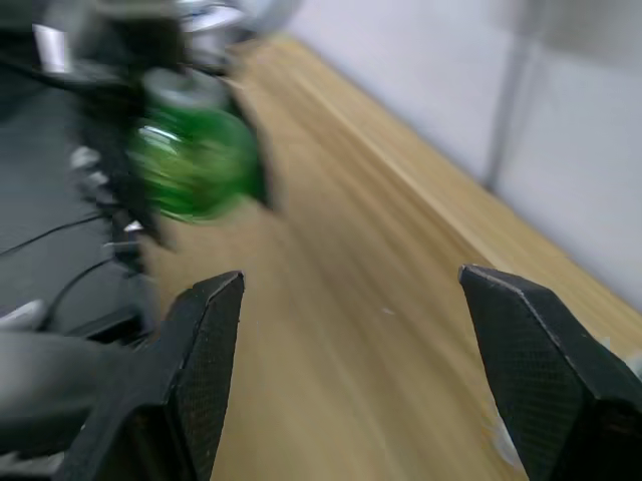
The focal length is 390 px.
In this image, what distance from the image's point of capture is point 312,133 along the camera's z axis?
42.2 centimetres

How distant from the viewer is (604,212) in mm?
276

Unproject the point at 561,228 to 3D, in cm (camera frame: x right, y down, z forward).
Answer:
(19.5, -0.9, 31.5)

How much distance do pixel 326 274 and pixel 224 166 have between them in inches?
5.76

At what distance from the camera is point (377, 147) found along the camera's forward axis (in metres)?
0.395

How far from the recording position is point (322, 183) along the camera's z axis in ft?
1.190

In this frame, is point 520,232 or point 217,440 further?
point 520,232

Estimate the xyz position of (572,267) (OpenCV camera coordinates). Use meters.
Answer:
(0.182, 0.020, 0.280)

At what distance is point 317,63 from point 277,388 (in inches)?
18.26

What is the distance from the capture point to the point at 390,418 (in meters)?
0.219

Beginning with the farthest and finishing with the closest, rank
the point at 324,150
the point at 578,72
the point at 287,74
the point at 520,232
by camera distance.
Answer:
the point at 287,74, the point at 324,150, the point at 520,232, the point at 578,72

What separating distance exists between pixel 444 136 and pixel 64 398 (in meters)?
0.423

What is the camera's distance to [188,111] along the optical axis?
0.521 ft

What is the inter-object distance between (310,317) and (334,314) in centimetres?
1.7

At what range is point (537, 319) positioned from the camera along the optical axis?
0.071m

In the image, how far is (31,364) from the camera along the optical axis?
313 mm

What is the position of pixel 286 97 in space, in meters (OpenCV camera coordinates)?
(-0.044, -0.177, 0.485)

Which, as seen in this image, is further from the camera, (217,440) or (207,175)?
(207,175)

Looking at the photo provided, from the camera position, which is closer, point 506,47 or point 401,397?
point 401,397

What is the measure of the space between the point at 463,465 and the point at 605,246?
196mm

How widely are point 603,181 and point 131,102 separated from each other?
29.5 centimetres

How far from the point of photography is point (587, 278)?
0.896 ft

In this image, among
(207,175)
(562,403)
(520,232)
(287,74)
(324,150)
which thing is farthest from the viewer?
(287,74)
